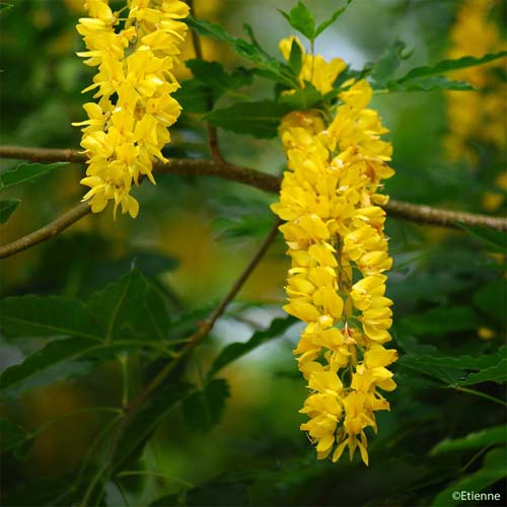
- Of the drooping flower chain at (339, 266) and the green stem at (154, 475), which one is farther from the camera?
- The green stem.
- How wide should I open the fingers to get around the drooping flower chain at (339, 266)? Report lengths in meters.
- 0.041 meters.
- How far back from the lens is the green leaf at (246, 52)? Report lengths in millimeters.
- 587 millimeters.
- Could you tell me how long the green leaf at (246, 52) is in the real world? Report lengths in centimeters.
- 5.8 centimeters.
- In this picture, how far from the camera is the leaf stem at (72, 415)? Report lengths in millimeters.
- 721 millimeters.
